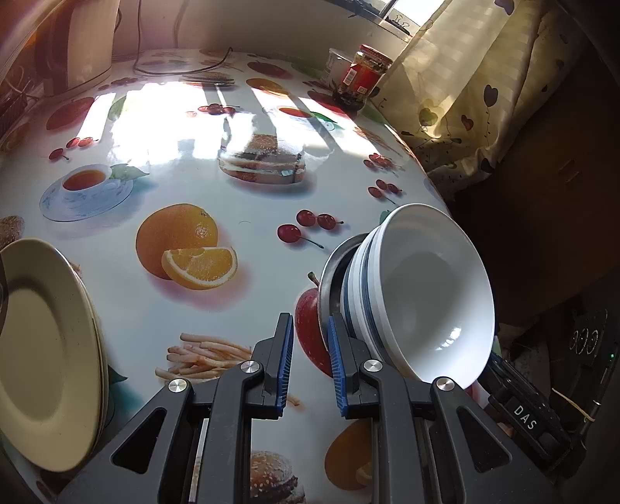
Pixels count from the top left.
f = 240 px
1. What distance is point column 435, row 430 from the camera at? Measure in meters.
The camera is 0.050 m from point column 435, row 430.
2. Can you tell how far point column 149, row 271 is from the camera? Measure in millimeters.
Close to 136 mm.
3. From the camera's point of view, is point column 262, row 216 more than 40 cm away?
No
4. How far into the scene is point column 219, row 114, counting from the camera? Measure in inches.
About 9.2 in.
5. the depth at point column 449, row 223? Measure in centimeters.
It's 13.9 cm away.
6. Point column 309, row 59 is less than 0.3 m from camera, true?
No
